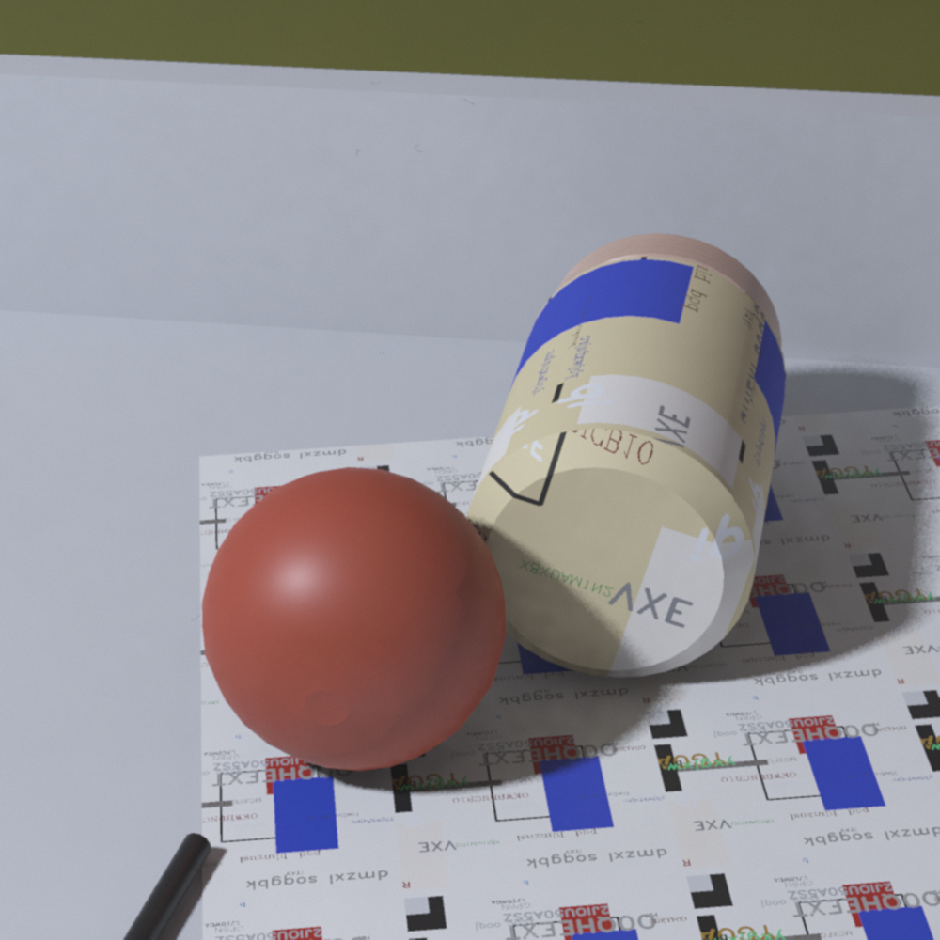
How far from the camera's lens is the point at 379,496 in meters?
0.556

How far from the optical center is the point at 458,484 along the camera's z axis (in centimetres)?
68.1

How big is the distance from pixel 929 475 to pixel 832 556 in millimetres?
46

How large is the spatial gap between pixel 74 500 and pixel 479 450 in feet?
0.339

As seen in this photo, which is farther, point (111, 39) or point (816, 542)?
point (111, 39)

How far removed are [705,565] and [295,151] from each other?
0.675ft

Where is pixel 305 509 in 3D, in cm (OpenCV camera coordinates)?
(-3.4, 0.8, 55.4)

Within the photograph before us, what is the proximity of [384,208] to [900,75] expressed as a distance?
0.250m

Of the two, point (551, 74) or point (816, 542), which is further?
point (551, 74)

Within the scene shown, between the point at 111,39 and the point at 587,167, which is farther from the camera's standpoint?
the point at 111,39

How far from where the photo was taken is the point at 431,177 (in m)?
0.726

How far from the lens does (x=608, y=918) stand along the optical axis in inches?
21.13

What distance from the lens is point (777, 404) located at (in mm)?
637

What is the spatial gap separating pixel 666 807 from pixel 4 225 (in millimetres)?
291

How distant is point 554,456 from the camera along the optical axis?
577 mm

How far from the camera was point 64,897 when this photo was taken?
0.547 metres

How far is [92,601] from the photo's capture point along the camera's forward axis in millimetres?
641

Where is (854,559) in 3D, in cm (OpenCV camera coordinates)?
(9.1, 2.1, 64.6)

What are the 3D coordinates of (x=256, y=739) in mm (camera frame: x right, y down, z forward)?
(-46, 58, 591)

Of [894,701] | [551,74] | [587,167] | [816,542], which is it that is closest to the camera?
[894,701]

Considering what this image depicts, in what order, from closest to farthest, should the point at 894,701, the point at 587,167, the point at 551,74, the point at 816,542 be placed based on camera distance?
the point at 894,701
the point at 816,542
the point at 587,167
the point at 551,74

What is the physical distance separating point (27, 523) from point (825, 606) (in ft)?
0.646

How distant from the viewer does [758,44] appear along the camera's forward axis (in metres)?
0.936
